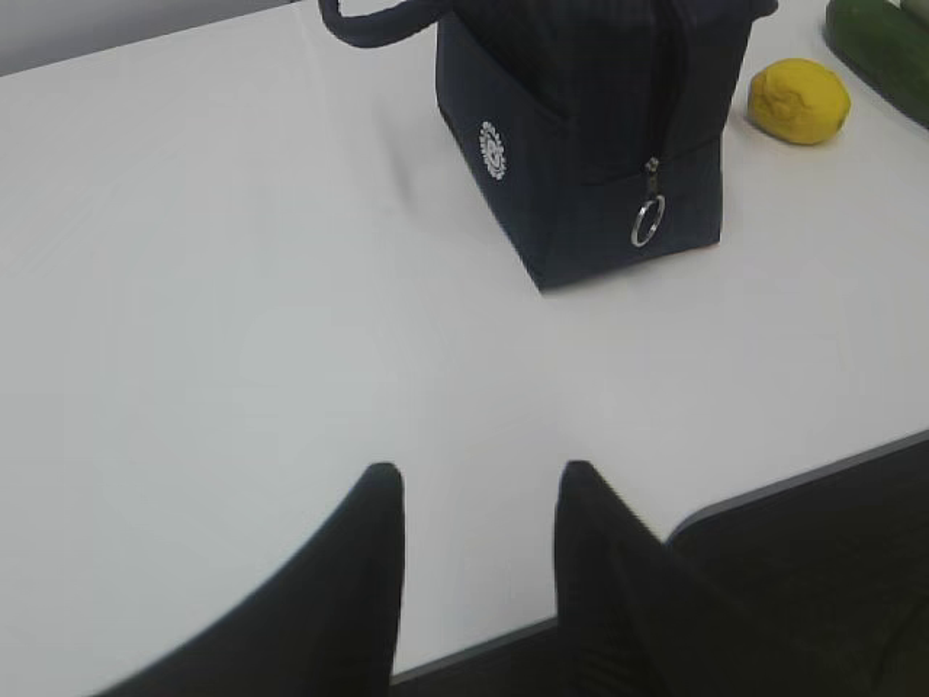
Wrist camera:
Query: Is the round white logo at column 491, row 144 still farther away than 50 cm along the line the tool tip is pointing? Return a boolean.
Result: False
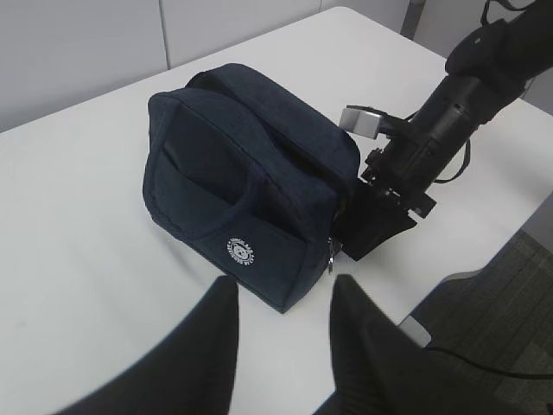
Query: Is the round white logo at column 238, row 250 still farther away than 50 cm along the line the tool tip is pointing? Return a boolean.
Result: False
